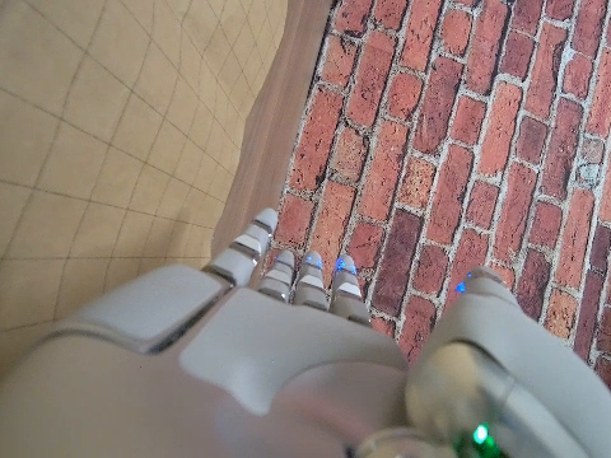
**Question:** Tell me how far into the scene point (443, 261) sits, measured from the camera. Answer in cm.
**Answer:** 51.4 cm

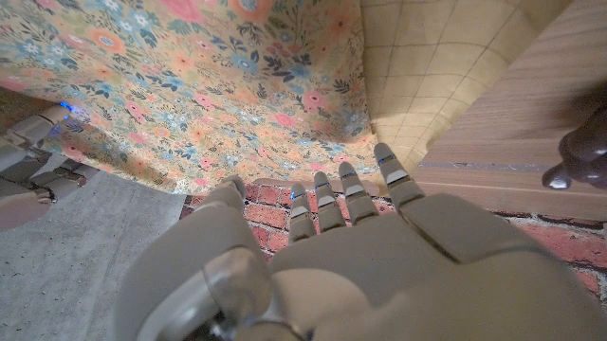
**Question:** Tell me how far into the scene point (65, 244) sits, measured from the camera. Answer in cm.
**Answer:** 72.1 cm

